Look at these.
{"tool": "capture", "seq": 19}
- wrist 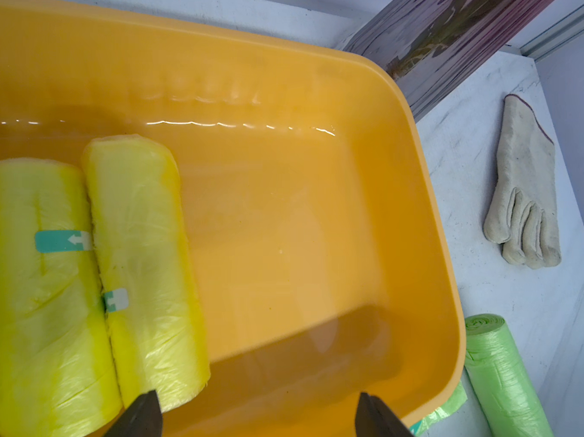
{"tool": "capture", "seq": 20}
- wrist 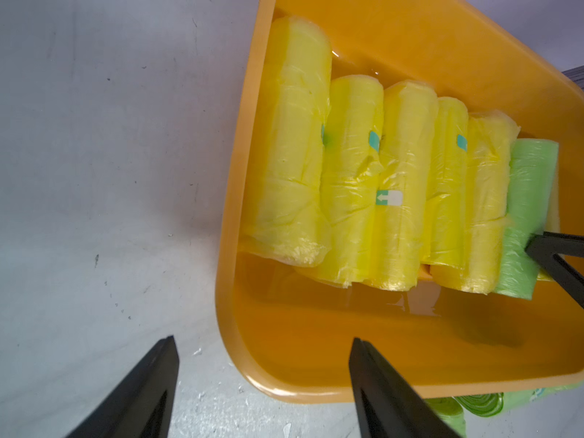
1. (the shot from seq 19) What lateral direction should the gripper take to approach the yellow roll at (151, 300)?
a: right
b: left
b
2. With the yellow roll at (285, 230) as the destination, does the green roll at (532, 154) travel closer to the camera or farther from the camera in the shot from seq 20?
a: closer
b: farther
a
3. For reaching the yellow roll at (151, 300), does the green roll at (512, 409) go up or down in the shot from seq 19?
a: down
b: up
b
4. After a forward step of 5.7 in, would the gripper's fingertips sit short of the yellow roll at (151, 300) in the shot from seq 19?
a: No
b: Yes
a
